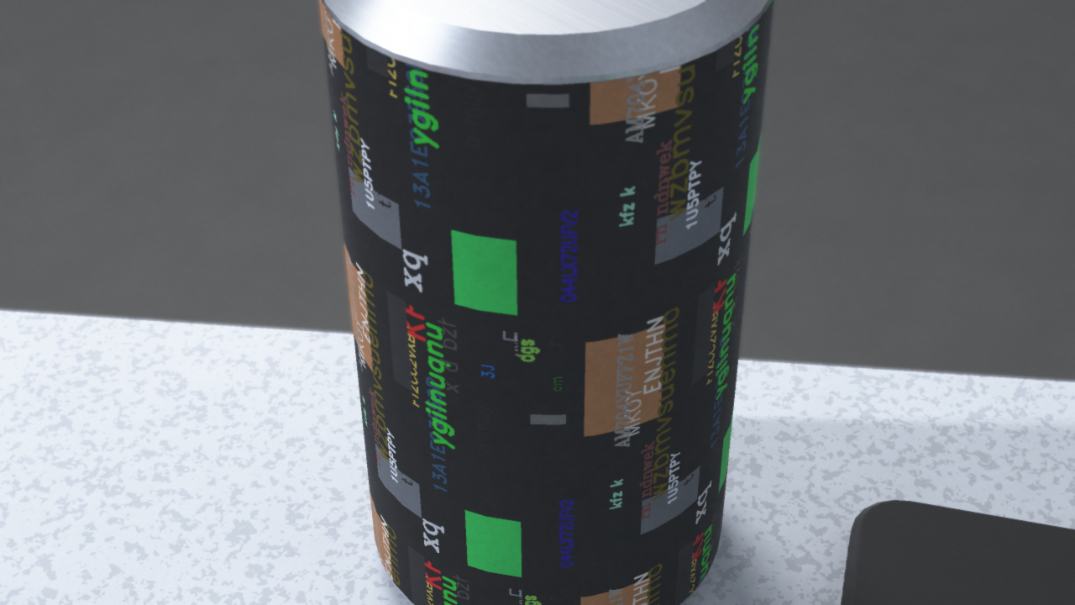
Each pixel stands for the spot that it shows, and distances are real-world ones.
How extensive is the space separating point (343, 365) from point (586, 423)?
112mm

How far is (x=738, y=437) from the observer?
1.030ft

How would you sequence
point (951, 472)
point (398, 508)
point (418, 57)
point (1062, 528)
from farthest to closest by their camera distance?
1. point (951, 472)
2. point (1062, 528)
3. point (398, 508)
4. point (418, 57)

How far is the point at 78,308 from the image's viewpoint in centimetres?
133.6

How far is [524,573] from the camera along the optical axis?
253mm

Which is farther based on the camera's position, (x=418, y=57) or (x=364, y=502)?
(x=364, y=502)

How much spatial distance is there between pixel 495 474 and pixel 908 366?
3.534 feet

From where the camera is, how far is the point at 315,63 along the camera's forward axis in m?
1.677

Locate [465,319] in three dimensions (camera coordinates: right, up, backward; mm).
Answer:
(-10, -3, -222)

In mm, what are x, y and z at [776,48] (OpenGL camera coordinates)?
(266, 283, -1698)

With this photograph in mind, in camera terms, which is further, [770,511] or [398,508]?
[770,511]

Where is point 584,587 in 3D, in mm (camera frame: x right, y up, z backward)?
(8, -48, -256)

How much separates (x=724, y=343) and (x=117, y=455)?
0.446 ft

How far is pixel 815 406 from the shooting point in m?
0.321

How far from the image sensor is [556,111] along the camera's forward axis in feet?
0.649

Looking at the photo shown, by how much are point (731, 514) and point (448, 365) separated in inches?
3.55

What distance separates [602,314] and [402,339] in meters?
0.033

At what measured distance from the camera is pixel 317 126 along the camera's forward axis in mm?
1573

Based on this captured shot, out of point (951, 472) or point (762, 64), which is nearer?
point (762, 64)

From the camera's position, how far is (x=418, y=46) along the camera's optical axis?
199 millimetres

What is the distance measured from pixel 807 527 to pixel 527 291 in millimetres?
104

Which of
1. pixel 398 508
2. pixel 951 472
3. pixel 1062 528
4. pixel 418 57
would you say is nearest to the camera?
pixel 418 57

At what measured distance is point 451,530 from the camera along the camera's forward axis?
0.252 metres
